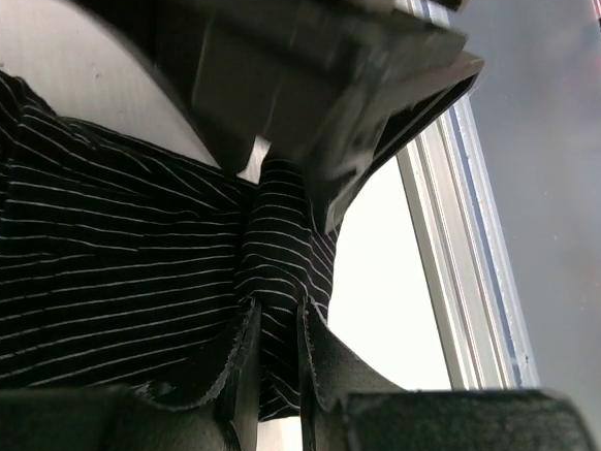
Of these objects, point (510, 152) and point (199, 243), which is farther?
point (510, 152)

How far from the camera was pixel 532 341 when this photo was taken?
0.30 metres

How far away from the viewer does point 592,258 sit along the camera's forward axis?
408mm

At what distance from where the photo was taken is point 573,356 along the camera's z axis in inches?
13.55

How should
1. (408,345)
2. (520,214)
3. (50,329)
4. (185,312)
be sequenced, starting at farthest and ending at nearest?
(520,214) → (408,345) → (185,312) → (50,329)

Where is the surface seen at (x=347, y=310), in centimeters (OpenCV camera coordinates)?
(2.4, 4.4, 20.8)

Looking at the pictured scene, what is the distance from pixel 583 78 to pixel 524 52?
16.6 cm

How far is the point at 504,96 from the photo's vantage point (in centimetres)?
35.6

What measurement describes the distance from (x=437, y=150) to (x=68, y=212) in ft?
0.76

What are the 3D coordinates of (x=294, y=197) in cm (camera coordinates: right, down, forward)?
(-0.2, -1.1, 15.6)

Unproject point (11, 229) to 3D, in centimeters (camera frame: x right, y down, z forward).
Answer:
(-9.0, 0.1, 12.5)

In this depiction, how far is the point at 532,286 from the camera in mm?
321

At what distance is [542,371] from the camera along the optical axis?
307 mm

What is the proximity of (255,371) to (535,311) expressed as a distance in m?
0.29

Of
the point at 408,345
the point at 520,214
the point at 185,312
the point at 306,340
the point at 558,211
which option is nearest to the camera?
the point at 306,340

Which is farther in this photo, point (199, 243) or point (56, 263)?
point (199, 243)

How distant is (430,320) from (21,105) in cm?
22.8

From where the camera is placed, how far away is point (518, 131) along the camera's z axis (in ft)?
1.18

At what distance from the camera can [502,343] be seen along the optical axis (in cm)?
28.2

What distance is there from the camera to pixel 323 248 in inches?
6.41

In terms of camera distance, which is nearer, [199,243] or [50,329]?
[50,329]

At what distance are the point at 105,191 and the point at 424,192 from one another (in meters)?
0.20

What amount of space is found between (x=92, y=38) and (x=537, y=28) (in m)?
0.46
